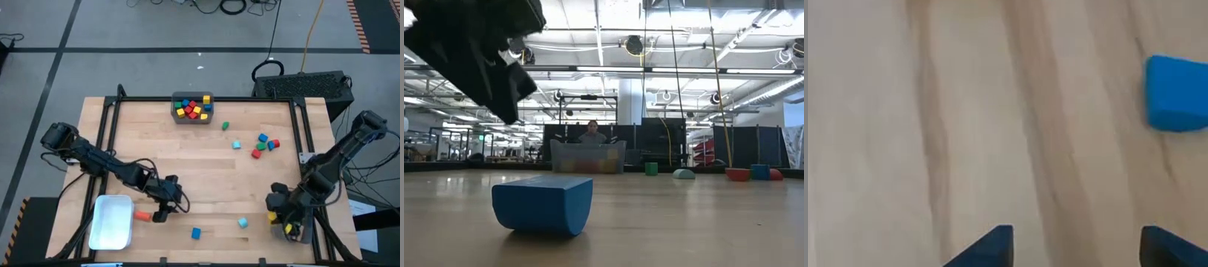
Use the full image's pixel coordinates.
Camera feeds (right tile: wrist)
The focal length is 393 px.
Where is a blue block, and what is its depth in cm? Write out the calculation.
Location: (1185, 93)
Edges: (1184, 58), (1184, 131)
Span in pixels = 131 - 58 = 73 px
Real span ≈ 3.6 cm
Depth = focal length * real span / span in pixels = 393 * 3.6 / 73 = 19.4 cm
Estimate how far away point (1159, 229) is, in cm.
10.3
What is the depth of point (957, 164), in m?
0.174
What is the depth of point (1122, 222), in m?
0.186
